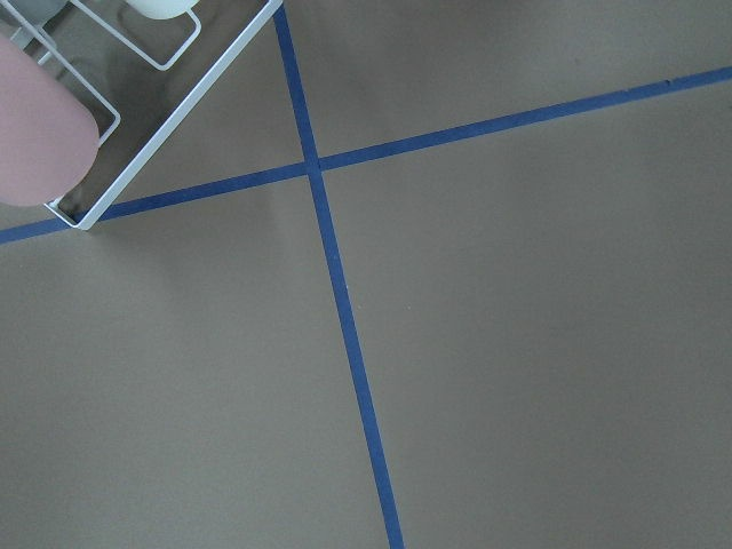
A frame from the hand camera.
Relative to the camera, the spot at pixel x=257, y=527 sits at a depth of 37.8cm.
The spot at pixel x=60, y=344 appears at a camera distance of 38.7cm.
Between the spot at pixel x=686, y=79 and the spot at pixel x=60, y=344, the distance is 50.2cm.
Taking depth into account, the spot at pixel x=257, y=527 and the spot at pixel x=214, y=265 are 19.0cm apart.
